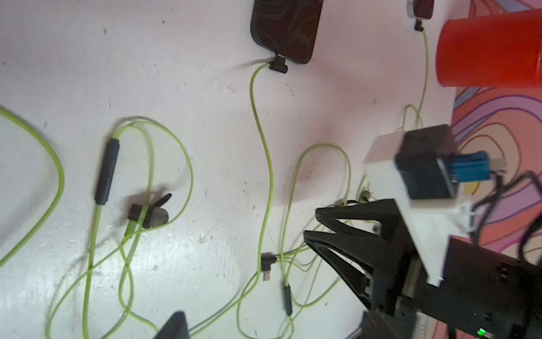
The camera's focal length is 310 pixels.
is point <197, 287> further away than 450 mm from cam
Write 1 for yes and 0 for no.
0

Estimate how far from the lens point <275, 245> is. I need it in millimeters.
305

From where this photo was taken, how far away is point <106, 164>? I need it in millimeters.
184

